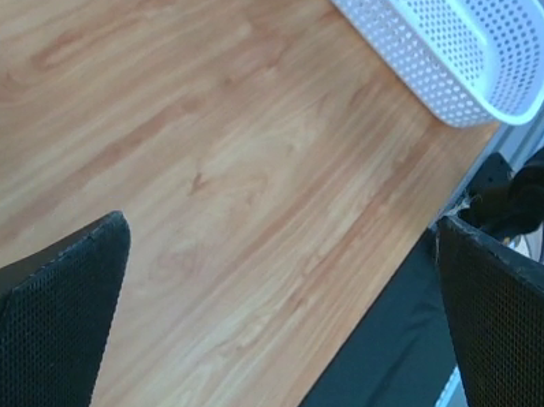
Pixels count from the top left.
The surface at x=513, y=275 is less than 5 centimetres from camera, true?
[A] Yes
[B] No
[B]
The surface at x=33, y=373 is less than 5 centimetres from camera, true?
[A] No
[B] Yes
[A]
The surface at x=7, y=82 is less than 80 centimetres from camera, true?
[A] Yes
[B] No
[A]
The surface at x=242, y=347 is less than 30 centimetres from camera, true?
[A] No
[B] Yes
[A]
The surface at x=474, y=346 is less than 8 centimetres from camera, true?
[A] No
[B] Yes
[A]
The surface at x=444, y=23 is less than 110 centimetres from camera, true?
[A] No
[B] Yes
[B]
